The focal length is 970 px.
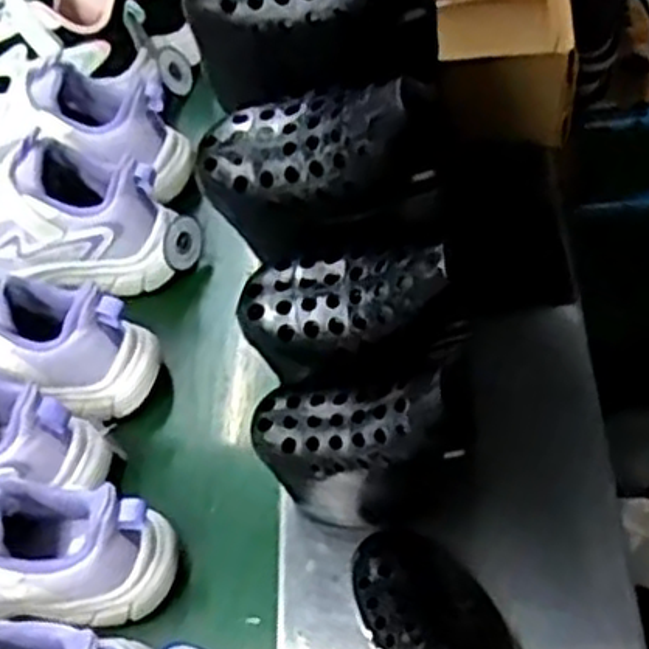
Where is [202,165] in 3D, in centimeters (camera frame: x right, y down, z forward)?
(-7.1, -9.3, 59.7)

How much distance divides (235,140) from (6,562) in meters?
0.294

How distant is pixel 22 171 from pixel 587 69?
23.26 inches

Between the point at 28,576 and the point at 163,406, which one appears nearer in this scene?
the point at 28,576

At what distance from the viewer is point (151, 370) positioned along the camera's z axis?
2.536 ft

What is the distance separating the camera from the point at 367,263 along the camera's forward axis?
57.2 centimetres

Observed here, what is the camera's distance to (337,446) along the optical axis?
0.539m

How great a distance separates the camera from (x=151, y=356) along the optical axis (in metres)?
0.773

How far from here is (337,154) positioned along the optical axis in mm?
563

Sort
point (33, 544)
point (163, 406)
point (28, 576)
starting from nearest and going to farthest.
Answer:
1. point (28, 576)
2. point (33, 544)
3. point (163, 406)

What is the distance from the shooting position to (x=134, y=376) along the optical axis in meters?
0.762

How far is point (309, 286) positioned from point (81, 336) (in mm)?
223

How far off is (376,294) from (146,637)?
28.8cm

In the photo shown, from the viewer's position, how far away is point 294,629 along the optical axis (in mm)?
617

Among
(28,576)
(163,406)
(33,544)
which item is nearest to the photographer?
(28,576)

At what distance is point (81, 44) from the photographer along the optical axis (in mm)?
916

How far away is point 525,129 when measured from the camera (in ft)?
2.741

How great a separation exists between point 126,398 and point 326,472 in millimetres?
264

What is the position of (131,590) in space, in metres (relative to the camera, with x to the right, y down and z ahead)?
(-0.129, 0.179, 0.647)

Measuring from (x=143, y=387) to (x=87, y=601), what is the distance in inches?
7.25

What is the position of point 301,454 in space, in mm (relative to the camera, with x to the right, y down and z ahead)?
(-12, 74, 547)

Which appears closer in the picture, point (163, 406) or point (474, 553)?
point (474, 553)
